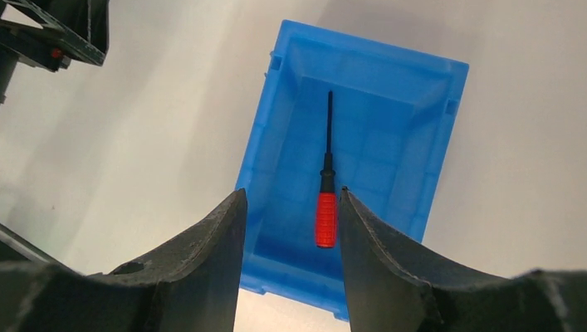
Between the surface at (503, 269) and the surface at (3, 153), what's closest to the camera? Reply in plain English. -> Looks like the surface at (503, 269).
What's the straight distance from the surface at (114, 236) over to the surface at (3, 153)? Round it. Reply in plain English. -> Roughly 17 centimetres.
Which sits closer to the camera, the surface at (362, 266) or the surface at (479, 266), in this frame? Reply in plain English. -> It looks like the surface at (362, 266) is nearer.
closer to camera: the surface at (277, 90) or the surface at (114, 236)? Reply in plain English. -> The surface at (277, 90), it seems.
Checking: how far is the surface at (19, 250) from my camera right now? Round it. Reply in plain English. -> Around 41 centimetres.
